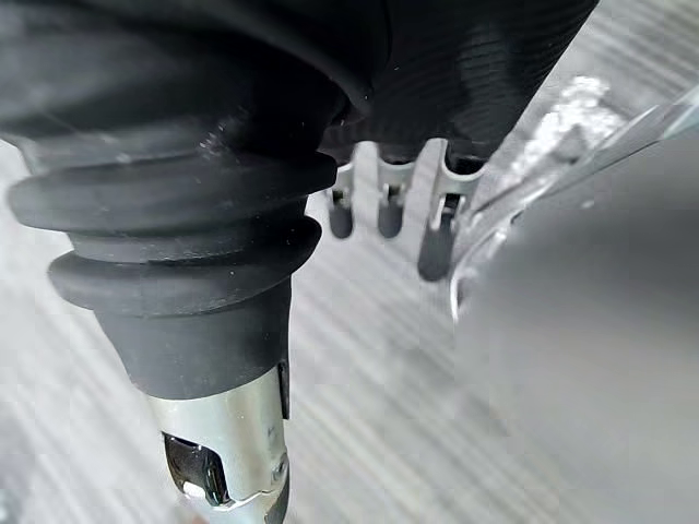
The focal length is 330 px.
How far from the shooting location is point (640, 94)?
18.55 inches

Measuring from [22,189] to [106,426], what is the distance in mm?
1174

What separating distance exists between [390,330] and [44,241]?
1.022 metres

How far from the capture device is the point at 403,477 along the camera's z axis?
2.150 ft

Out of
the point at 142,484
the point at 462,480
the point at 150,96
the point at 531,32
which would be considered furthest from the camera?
the point at 142,484

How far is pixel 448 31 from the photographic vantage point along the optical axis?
0.063 m

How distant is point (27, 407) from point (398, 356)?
1.285 metres

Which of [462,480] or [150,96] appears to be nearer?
[150,96]

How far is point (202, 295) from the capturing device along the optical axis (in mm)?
61

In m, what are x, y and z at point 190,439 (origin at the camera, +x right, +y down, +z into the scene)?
(-0.035, 0.038, 0.077)

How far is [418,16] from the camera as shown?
60 millimetres

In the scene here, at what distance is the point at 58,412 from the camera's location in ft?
3.389

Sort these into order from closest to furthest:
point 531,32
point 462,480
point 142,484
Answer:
point 531,32
point 462,480
point 142,484

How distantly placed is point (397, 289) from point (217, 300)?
0.569 m

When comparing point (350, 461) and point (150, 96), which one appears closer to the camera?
point (150, 96)

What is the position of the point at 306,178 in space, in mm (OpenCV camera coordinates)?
(-7, -19, 64)

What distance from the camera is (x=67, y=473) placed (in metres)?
1.048

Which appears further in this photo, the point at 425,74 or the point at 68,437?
the point at 68,437

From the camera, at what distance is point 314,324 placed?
685 millimetres

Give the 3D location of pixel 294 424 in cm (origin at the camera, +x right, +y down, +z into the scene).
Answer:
(-10.0, 32.2, 71.8)

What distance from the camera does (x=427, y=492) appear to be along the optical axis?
64.2cm

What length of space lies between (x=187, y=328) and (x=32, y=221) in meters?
0.031

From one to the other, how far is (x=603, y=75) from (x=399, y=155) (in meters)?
0.580
